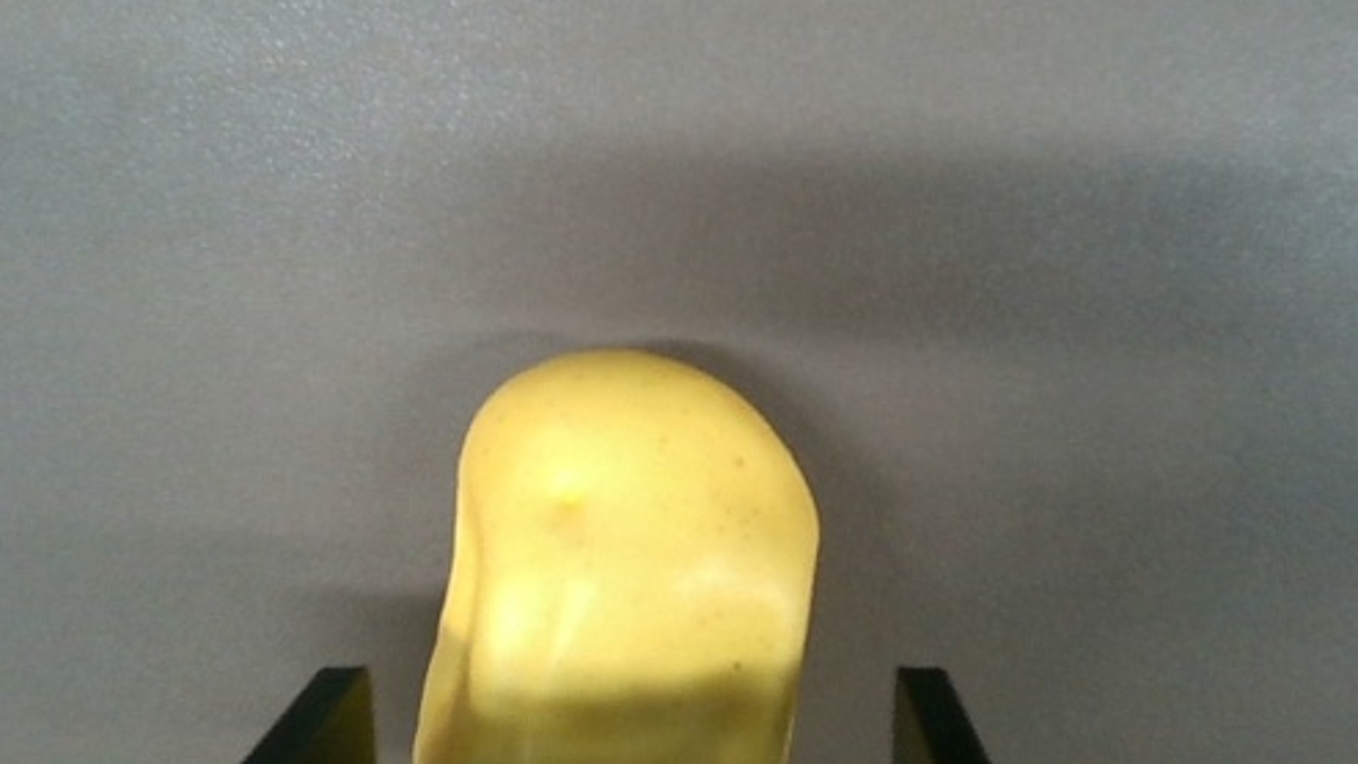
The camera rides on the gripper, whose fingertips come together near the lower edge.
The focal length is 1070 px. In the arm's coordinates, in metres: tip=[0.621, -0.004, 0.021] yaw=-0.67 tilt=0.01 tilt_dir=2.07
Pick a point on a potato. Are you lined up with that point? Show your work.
Potato: pixel (617, 660)
Spot straight below the gripper: (634, 752)
Gap right in the picture: about 0.001 m
Gap up in the picture: about 0.023 m
Picture right, in the arm's axes = (cos(yaw), sin(yaw)) = (cos(-0.67), sin(-0.67)) = (0.784, -0.621)
Picture up, in the arm's axes = (-sin(yaw), cos(yaw)) = (0.621, 0.784)
Move = gap right * picture right + gap up * picture up = 0.001 * (0.784, -0.621) + 0.023 * (0.621, 0.784) = (0.015, 0.017) m
Target = tip + move = (0.621, -0.004) + (0.015, 0.017) = (0.636, 0.013) m
Length of the move = sqrt(0.015^2 + 0.017^2) = 0.023 m
Lined up (within 0.02 m)? 0.023 >= 0.02, so no
